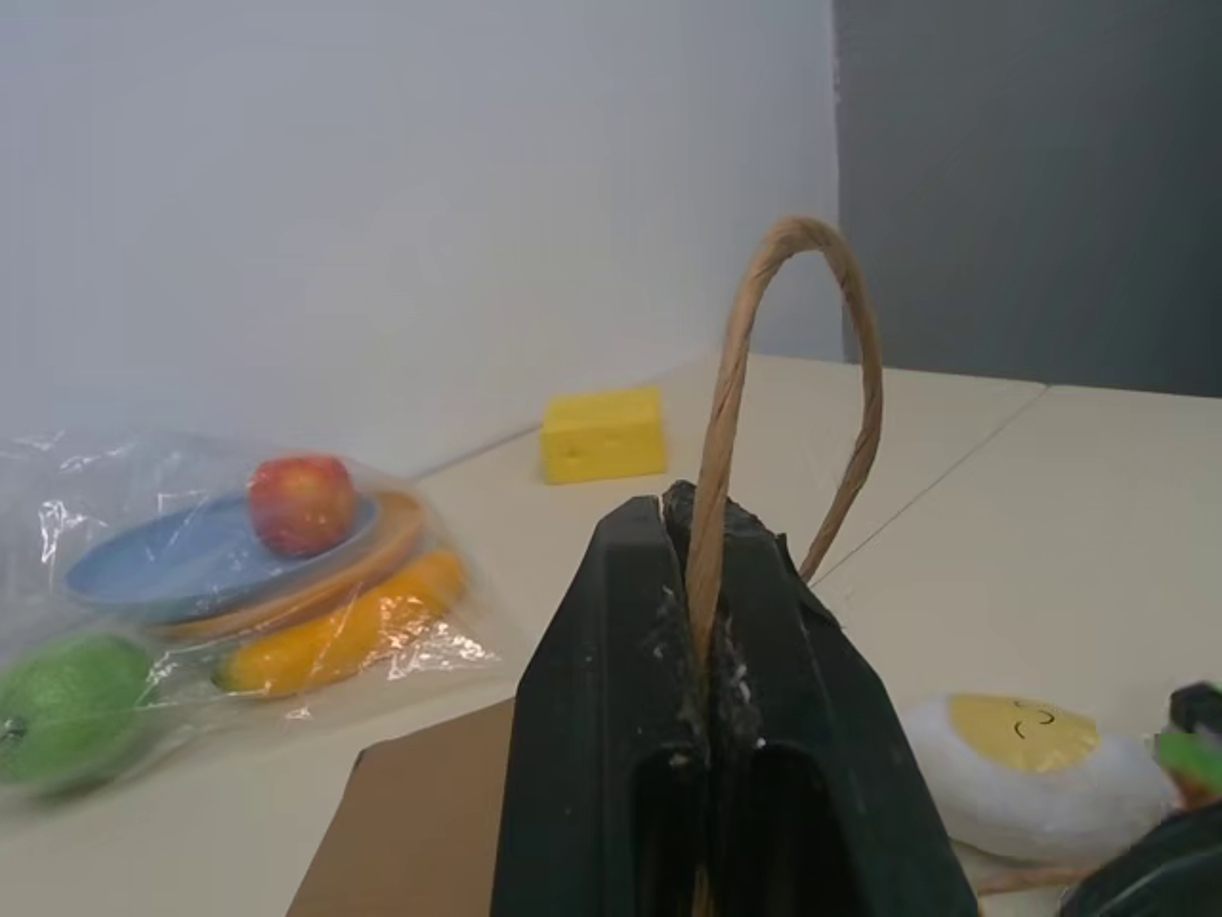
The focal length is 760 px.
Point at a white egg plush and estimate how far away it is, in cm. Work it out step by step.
Location: (1028, 784)
Endpoints: (1027, 860), (1047, 703)
Span in pixels = sqrt((1047 - 1027)^2 + (860 - 703)^2) = 158 px
True span ≈ 5.1 cm
Depth = focal length * true span / span in pixels = 760 * 5.1 / 158 = 24.5 cm
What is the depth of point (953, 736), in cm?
25.9
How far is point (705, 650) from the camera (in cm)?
6.5
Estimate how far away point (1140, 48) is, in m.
0.813
